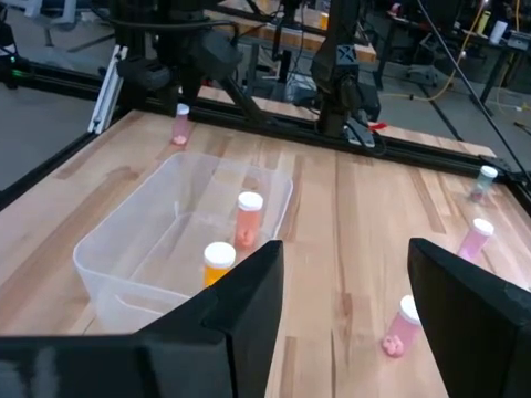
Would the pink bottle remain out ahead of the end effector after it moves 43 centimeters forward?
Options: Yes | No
No
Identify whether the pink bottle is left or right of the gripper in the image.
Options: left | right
left
